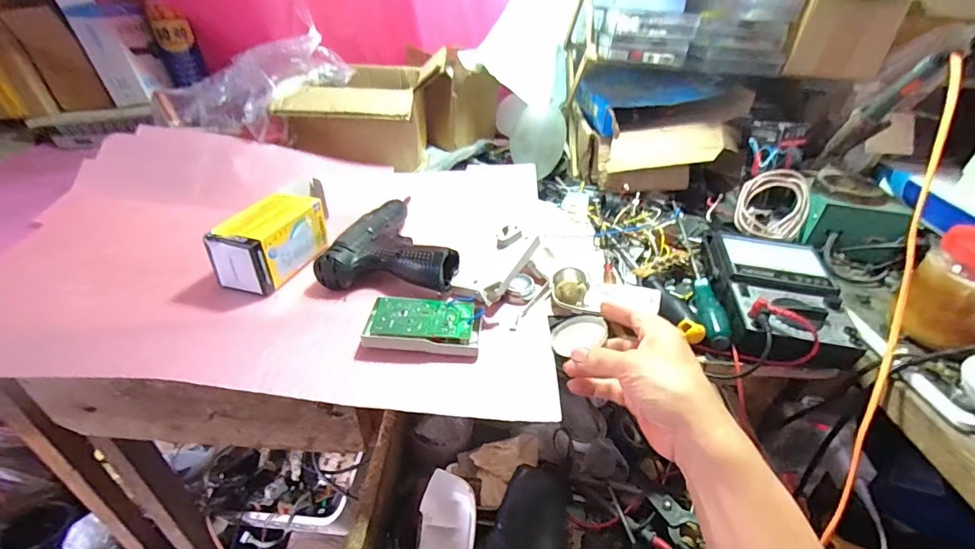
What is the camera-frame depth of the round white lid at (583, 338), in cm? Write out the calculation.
Edge pixels: (551, 346), (607, 324)
Physical size across the view ≈ 6.0 cm
Size in pixels = √((607 − 551)² + (346 − 324)²) = 60 px
Focal length ≈ 440 px
Depth = focal length × physical size / size in pixels = 440 × 6.0 / 60 = 44.0 cm
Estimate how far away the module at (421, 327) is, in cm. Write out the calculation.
Edge pixels: (366, 321), (480, 331)
Physical size across the view ≈ 11.6 cm
Size in pixels = √((480 − 366)² + (331 − 321)²) = 114 px
Depth = focal length × physical size / size in pixels = 440 × 11.6 / 114 = 44.8 cm
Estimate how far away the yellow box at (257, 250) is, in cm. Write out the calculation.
Edge pixels: (214, 275), (324, 212)
Physical size across the view ≈ 14.8 cm
Size in pixels = √((324 − 214)² + (275 − 212)²) = 127 px
Depth = focal length × physical size / size in pixels = 440 × 14.8 / 127 = 51.3 cm
